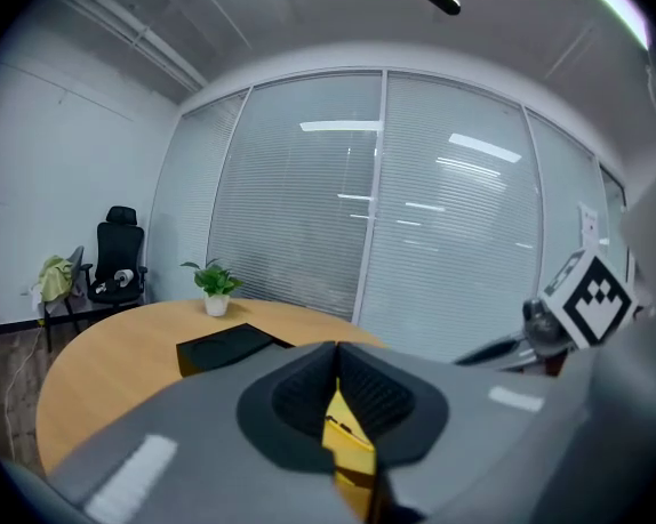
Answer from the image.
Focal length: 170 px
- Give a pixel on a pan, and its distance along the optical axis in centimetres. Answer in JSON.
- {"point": null, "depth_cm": null}
